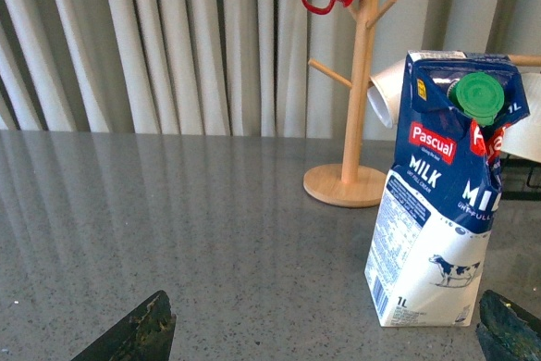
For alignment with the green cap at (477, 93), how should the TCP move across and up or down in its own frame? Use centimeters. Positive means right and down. [10.6, -2.5]
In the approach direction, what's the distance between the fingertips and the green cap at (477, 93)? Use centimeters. 15.0
